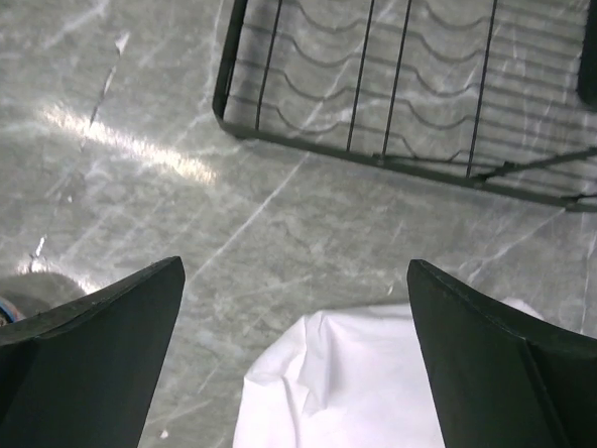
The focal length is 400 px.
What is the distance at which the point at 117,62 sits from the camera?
0.390 meters

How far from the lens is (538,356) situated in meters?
0.065

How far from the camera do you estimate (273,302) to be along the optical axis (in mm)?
398

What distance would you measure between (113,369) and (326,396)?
0.325 m

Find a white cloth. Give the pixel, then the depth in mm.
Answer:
(380,392), 393 mm

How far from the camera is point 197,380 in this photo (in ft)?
1.282

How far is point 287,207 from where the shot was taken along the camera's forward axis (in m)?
0.401

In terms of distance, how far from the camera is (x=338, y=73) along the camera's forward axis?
40.7cm

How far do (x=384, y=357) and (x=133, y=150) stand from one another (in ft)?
1.049

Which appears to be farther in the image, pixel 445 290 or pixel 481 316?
pixel 445 290

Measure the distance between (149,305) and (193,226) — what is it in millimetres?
279

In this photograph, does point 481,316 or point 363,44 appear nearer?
point 481,316

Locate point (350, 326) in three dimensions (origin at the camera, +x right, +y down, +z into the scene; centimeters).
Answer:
(5.0, 9.8, 37.8)

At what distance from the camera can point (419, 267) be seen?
137 mm

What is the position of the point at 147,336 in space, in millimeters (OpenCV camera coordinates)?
(-45, 34, 119)

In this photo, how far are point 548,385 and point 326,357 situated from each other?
12.58 inches

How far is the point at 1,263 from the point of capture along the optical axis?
0.378 meters
